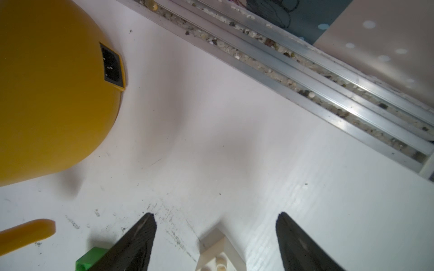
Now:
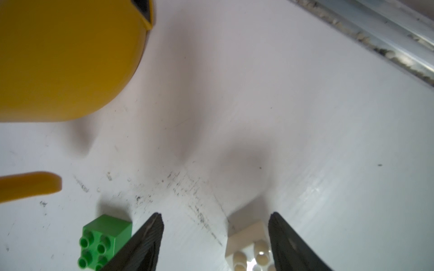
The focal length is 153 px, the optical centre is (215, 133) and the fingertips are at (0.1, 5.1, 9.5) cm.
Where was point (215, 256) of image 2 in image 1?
[190, 270]
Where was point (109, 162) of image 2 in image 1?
[96, 200]
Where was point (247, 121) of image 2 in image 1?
[207, 158]
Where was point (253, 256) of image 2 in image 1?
[215, 268]
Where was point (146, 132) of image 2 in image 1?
[127, 172]
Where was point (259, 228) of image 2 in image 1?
[222, 244]
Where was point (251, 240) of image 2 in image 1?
[214, 255]
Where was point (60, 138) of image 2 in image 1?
[52, 184]
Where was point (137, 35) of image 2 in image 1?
[112, 97]
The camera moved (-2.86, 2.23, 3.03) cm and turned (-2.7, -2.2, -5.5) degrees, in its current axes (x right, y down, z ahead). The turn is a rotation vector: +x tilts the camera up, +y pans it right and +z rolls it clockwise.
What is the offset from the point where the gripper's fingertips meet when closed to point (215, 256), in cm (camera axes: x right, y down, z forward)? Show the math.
In image 1: (190, 270)
Lens distortion: small
Corrected for the turn = (190, 270) rotated by (2.7, 2.2, 5.5) degrees = (185, 254)
Parallax in x = 185 − 215 = -30 px
Pixels from centre = 185 − 215 = -30 px
Depth = (focal length × move right − pixels from centre × move ahead) ÷ parallax = (153 × (-2.86) − (-30) × 3.03) ÷ (-30) = (-437.58 − (-90.9)) ÷ (-30) = -346.68 ÷ (-30) = 11.6 cm
Right of the camera ≈ 0.0 cm
Down from the camera ≈ 8.7 cm
Offset = (right, down, depth) − fingertips = (0.0, 8.7, 11.6) − (0.1, 5.1, 9.5) = (-0.1, 3.6, 2.1) cm
Is that point where the fingertips would close? no
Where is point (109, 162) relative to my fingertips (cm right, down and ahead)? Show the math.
In image 1: (96, 200)
Lens distortion: small, but non-square pixels can throw off triangulation
Estimated depth ≈ 14.0 cm
Right of the camera ≈ -9.8 cm
Down from the camera ≈ 2.4 cm
Offset = (right, down, depth) − fingertips = (-9.8, 2.4, 14.0) − (0.1, 5.1, 9.5) = (-9.9, -2.7, 4.5) cm
Is that point where the fingertips would close? no
